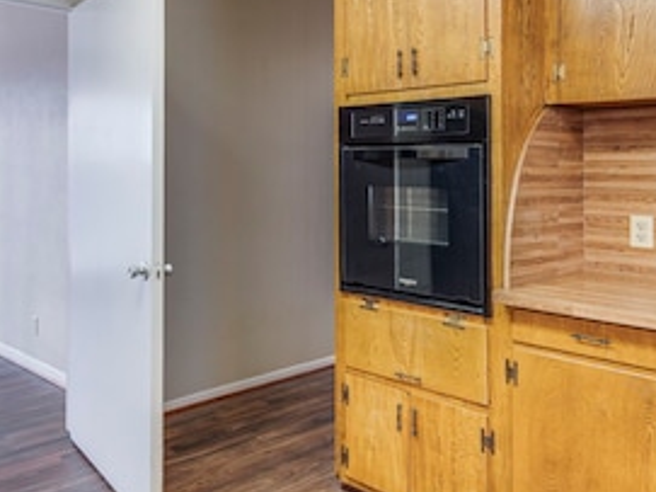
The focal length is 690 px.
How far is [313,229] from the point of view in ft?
14.6

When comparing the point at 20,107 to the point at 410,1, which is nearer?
the point at 410,1

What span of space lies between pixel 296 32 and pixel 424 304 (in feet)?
7.21

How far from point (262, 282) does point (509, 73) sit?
6.93ft

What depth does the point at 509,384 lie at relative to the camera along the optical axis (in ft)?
8.20

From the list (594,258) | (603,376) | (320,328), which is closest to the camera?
(603,376)

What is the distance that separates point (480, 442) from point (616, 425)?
0.44 meters

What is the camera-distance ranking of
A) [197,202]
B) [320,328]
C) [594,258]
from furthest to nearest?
[320,328] > [197,202] > [594,258]

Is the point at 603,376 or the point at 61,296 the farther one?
the point at 61,296

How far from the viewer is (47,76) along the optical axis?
4.01 m

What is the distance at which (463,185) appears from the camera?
8.15 ft

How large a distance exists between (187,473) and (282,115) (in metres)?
2.10

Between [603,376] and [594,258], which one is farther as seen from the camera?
[594,258]

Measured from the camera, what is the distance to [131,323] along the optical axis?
8.41 feet

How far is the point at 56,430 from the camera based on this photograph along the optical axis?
3344 mm

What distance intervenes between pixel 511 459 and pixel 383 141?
1148 mm

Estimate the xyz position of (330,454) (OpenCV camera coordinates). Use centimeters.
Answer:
(-3, 93, 332)

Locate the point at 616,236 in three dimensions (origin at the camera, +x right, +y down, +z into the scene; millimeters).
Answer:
(1024, -56, 2884)

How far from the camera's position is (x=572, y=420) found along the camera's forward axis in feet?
7.82

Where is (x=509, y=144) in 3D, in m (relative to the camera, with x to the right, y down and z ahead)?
(0.57, -0.35, 2.46)

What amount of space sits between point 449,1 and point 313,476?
6.49ft

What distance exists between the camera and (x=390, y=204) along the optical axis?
8.88ft

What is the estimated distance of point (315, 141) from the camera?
438cm
